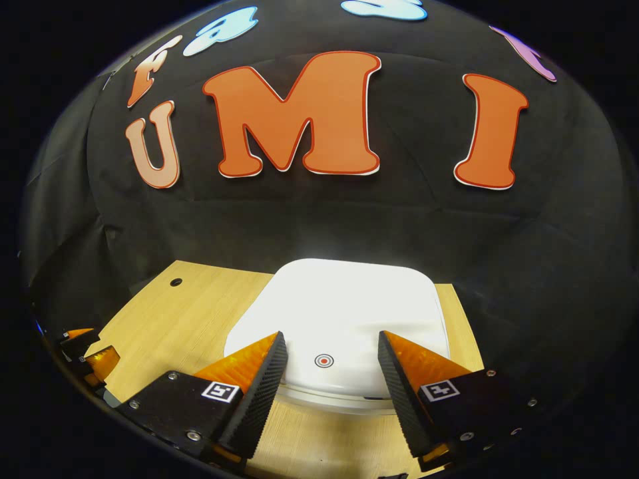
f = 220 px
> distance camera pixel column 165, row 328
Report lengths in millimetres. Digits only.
466
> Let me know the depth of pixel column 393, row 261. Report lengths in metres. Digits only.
0.532
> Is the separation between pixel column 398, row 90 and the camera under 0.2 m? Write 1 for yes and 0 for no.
0
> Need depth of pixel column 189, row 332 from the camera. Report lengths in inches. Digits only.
18.3
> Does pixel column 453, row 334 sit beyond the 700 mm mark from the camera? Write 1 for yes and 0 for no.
0
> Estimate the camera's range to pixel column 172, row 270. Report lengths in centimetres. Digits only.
73.1
